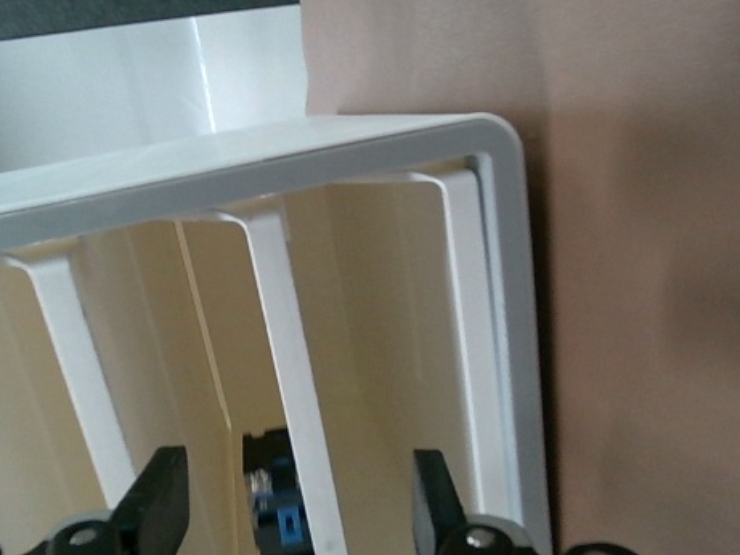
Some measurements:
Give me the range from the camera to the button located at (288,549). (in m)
0.244 metres
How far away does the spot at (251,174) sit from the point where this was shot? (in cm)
18.6 centimetres
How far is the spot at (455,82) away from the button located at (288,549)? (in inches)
8.0 inches
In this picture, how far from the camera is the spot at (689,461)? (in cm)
16.6 centimetres
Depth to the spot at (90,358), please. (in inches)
7.7 inches
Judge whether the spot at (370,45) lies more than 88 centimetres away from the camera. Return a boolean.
False
